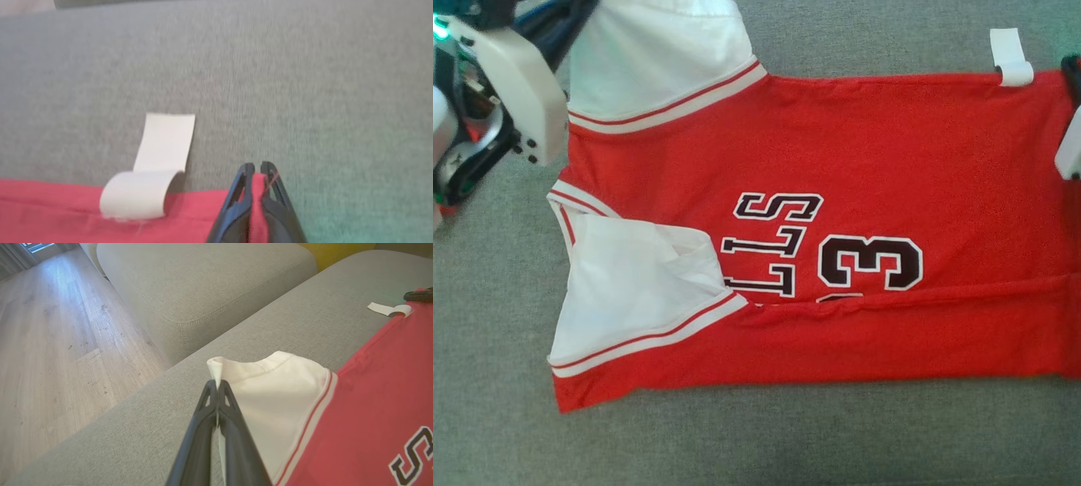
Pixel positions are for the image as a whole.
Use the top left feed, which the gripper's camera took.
Which one is more in the foreground, the spot at (326, 80) or the white tag at (147, 185)?
=> the white tag at (147, 185)
Is the camera closer to the spot at (177, 2) than to the spot at (177, 80)? Write 1 for yes and 0 for no.
=> 0
Give the depth of the spot at (358, 71) relative to the camera. I need it in millimeters.
=> about 137 mm
Find the distance between the spot at (152, 88) and the camera. I need it in millimeters.
=> about 153 mm
How much distance separates the camera from the spot at (143, 73) (millimeters)?
=> about 162 mm
At what distance from the camera does the spot at (65, 31) appear (millimeters)?
=> about 208 mm
Measure how far the white tag at (147, 185) and the spot at (177, 2) are from each other. I need it in millimeters.
=> about 167 mm
